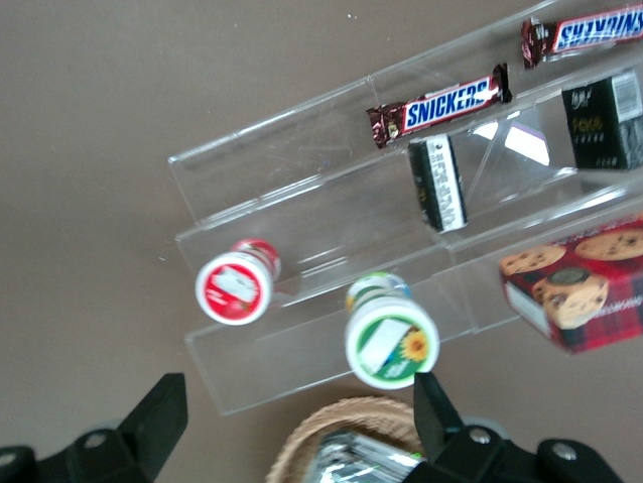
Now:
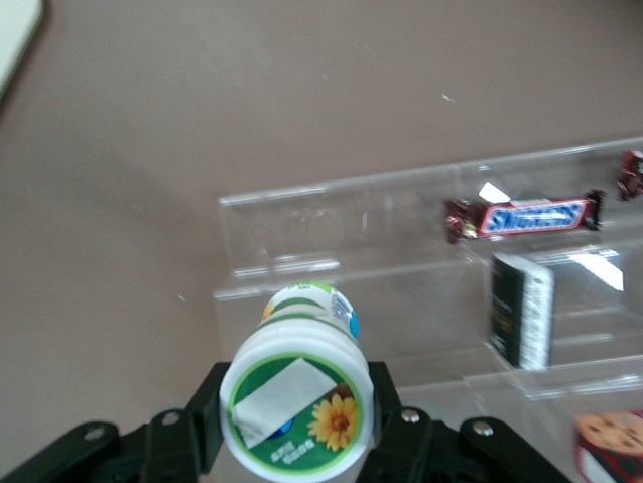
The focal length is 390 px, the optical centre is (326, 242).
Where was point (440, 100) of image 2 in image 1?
[344, 18]
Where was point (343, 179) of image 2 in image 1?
[273, 115]
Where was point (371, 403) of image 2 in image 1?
moved
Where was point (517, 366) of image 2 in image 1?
[441, 229]
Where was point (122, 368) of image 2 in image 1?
[124, 332]
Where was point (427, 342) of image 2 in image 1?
[386, 246]
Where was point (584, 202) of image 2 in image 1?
[490, 78]
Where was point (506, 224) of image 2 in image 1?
[424, 116]
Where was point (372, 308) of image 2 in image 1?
[329, 226]
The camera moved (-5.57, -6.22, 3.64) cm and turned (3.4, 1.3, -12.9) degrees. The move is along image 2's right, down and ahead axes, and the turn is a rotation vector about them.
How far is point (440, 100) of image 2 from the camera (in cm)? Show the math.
In image 1: (344, 18)
Lens distortion: small
Corrected for the turn = (344, 18) rotated by (-3.4, -1.3, 12.9) degrees = (380, 56)
Parallax in x = 380 - 440 = -60 px
Pixels from centre = 380 - 326 = 54 px
Depth = (focal length * move right - pixels from centre * move ahead) / parallax = (390 * (-5.57) - 54 * 3.64) / (-60) = (-2172.3 - 196.56) / (-60) = -2368.86 / (-60) = 39.5 cm
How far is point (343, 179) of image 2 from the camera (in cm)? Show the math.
In image 1: (273, 115)
Lens distortion: small
Corrected for the turn = (273, 115) rotated by (-3.4, -1.3, 12.9) degrees = (292, 130)
Parallax in x = 292 - 343 = -51 px
Pixels from centre = 292 - 326 = -34 px
Depth = (focal length * move right - pixels from centre * move ahead) / parallax = (390 * (-5.57) - (-34) * 3.64) / (-51) = (-2172.3 - (-123.76)) / (-51) = -2048.54 / (-51) = 40.2 cm
